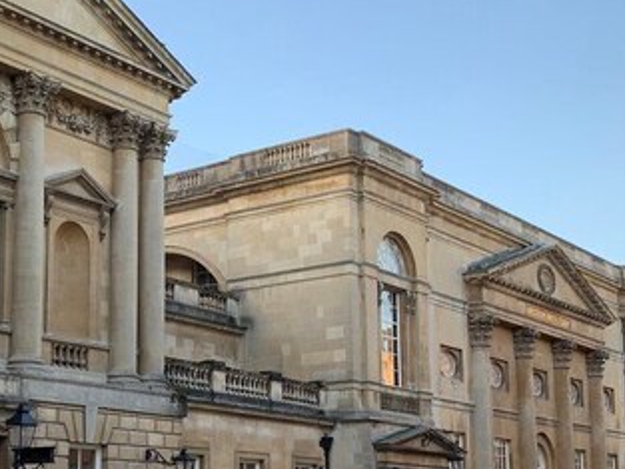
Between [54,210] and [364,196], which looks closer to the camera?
[54,210]

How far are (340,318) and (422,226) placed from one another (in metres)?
5.82

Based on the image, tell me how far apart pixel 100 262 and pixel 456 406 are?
19207 mm

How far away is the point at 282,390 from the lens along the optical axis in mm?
33872

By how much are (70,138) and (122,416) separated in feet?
20.5

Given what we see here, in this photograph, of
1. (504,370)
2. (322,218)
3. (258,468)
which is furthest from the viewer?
(504,370)

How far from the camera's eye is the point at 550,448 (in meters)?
49.5

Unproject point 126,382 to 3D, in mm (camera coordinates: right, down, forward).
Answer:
(-4053, 3227, 26000)

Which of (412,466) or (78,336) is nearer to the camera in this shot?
(78,336)

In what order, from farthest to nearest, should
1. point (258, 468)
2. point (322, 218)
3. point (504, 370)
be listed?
1. point (504, 370)
2. point (322, 218)
3. point (258, 468)

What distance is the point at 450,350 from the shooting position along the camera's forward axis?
42.7m

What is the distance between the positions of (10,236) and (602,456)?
115 feet

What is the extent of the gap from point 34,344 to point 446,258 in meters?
21.6

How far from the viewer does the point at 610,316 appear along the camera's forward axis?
54.4 m

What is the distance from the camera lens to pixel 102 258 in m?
26.8

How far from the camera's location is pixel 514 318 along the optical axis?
152ft

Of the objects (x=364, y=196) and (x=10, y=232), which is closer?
(x=10, y=232)

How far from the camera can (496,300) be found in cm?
4518

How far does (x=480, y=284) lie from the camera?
145 feet

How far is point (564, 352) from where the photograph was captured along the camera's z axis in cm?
5024

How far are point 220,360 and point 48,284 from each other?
1029 centimetres

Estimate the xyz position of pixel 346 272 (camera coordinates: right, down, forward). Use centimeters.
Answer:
(101, 116, 3697)

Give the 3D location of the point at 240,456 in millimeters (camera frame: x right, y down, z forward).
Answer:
(-1857, 5775, 31115)
